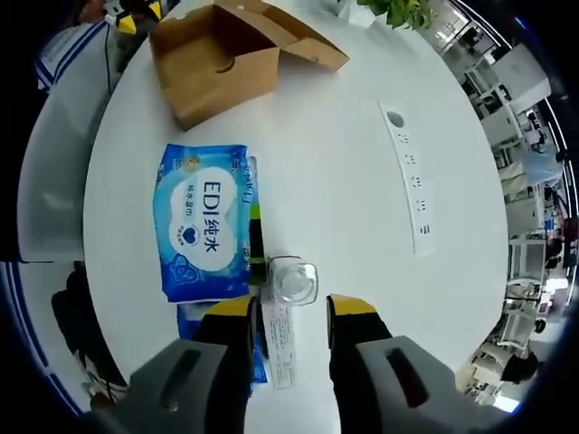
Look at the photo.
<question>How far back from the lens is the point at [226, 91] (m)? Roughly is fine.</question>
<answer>0.21 meters</answer>
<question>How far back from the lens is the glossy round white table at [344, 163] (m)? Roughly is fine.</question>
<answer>0.26 meters</answer>
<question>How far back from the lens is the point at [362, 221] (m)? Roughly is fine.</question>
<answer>0.25 meters</answer>
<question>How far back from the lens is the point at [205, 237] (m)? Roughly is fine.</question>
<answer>0.18 meters</answer>
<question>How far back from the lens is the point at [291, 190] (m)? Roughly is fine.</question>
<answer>0.24 meters</answer>
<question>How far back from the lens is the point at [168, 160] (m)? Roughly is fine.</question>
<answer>0.18 meters</answer>
